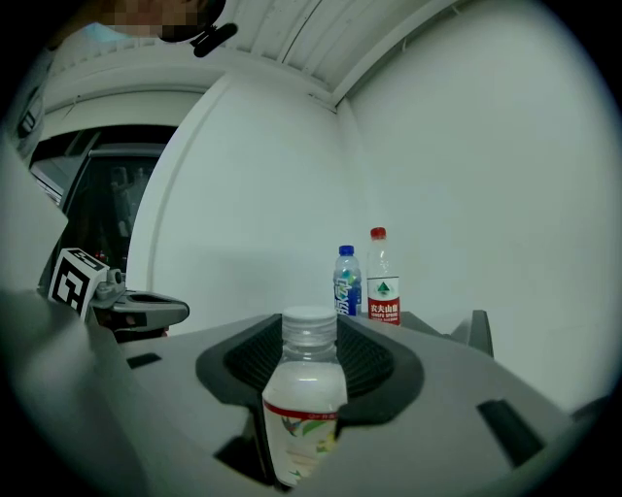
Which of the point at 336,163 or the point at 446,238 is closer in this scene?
the point at 446,238

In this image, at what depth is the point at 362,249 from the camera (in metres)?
0.749

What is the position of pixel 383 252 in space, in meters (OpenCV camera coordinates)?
(0.140, 0.015, 0.266)

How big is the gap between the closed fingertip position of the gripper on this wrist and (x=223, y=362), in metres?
0.074

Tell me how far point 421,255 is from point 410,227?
0.136m

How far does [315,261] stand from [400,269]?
39.9 centimetres

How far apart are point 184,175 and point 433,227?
3.480 feet

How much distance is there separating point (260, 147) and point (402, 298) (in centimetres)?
101.4

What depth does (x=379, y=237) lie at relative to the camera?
0.282 metres

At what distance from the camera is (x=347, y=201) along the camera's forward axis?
34.09 inches

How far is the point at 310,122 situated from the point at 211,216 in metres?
0.962

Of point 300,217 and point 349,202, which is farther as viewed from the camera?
point 349,202

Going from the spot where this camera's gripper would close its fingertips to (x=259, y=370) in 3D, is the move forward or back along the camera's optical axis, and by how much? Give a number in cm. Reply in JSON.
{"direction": "back", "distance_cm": 4.7}

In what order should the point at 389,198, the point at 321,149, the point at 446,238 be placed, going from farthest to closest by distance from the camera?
the point at 321,149, the point at 389,198, the point at 446,238

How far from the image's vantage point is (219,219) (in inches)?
20.12

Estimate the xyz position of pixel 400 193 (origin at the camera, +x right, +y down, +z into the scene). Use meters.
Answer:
(0.446, -0.256, 0.640)

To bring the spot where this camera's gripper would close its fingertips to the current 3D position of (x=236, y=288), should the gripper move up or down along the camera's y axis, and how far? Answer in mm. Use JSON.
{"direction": "down", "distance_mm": 108}

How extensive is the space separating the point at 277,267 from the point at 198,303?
1.068ft

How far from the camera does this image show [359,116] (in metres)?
0.910

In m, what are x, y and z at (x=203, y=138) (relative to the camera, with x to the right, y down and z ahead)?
(-0.520, -0.519, 0.521)

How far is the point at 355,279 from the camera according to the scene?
0.331 metres

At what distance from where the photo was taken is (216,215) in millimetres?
508

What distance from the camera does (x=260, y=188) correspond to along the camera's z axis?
0.620m

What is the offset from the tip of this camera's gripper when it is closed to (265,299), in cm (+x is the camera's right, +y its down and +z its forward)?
(-16.9, 15.9, 43.3)

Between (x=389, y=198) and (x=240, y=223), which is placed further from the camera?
(x=389, y=198)

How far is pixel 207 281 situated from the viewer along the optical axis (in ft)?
1.478

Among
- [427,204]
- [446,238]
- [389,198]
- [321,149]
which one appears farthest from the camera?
[321,149]
